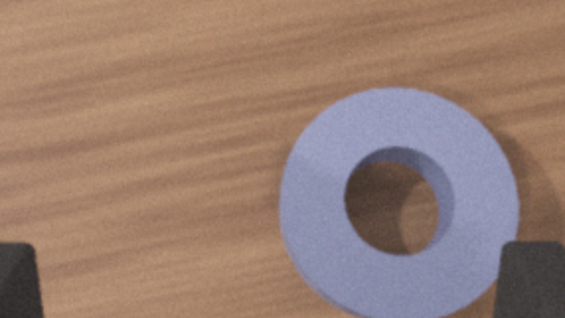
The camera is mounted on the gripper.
Who is nearer to the camera, the spot at (x=113, y=54) or the spot at (x=423, y=283)? Tell me briefly.
That would be the spot at (x=423, y=283).
Who is nearer to the camera, the spot at (x=311, y=241) or the spot at (x=153, y=60)? Tell me briefly.
That would be the spot at (x=311, y=241).
How far is the spot at (x=311, y=241) from the spot at (x=153, y=60) (cm)? Tell me briefly.
Straight line: 8.2 cm.
Along the viewing direction, how far away is the spot at (x=508, y=143) (cm)? Tell me briefly.
I'd estimate 23.1 cm.
Is it more than 50 cm from the camera to the spot at (x=257, y=299)? Return a boolean.
False
